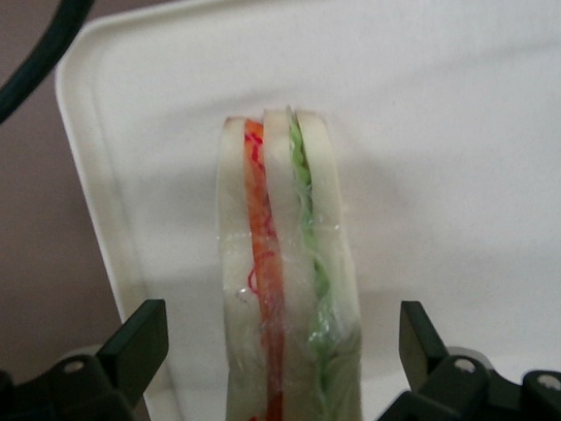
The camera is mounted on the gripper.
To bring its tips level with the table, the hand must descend 1.9 inches.
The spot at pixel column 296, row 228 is 2.3 inches above the table.
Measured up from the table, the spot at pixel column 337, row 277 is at 2.5 inches.
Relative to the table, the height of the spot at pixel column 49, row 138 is 0.0 inches.
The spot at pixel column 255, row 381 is 2.8 inches above the table.
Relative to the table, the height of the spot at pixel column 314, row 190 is 2.0 inches.
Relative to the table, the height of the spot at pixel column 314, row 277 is 2.5 inches.
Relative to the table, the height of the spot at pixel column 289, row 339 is 2.8 inches.
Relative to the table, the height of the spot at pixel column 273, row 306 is 2.7 inches.
